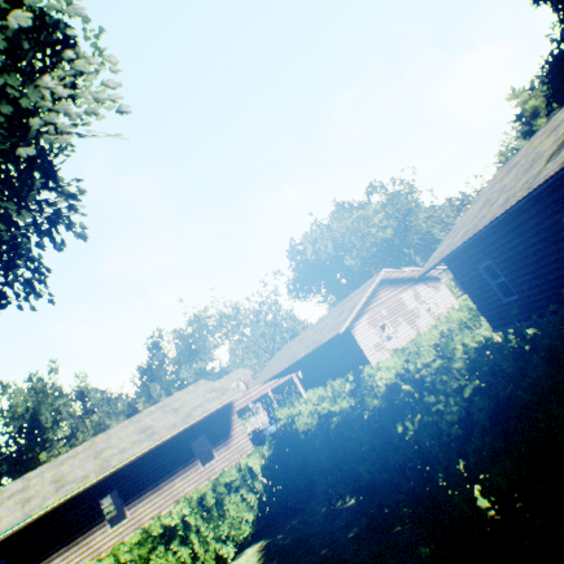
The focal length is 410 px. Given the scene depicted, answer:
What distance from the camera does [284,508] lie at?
15.5 meters

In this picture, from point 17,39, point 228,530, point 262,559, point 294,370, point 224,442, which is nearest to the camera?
point 17,39

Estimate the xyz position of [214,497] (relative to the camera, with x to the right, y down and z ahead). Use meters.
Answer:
(-2.13, 6.76, 13.91)

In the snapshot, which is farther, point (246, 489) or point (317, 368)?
point (317, 368)

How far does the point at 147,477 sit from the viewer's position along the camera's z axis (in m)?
22.6

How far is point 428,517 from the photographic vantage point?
6.93 m

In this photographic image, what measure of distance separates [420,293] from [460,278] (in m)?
14.7

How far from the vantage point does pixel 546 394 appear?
3.15 m

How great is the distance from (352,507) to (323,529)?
0.94 metres

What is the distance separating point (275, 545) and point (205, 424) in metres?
12.8

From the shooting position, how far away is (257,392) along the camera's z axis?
26.6 meters

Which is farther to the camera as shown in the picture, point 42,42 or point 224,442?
point 224,442

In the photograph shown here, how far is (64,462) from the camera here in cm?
2457

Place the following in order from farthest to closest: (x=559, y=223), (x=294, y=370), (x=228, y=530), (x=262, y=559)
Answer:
(x=294, y=370) → (x=228, y=530) → (x=262, y=559) → (x=559, y=223)

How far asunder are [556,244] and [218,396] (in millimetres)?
19712

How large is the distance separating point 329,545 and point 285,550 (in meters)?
1.94

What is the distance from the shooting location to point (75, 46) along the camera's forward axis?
1116cm

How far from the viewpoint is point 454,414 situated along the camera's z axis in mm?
4151

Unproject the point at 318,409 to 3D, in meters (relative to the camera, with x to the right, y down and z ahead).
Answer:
(0.81, 2.74, 9.43)

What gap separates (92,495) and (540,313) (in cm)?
2154

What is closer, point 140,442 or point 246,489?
point 246,489

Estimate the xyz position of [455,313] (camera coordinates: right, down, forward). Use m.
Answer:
(8.86, 1.49, 21.33)

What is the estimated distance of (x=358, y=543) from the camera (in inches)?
380
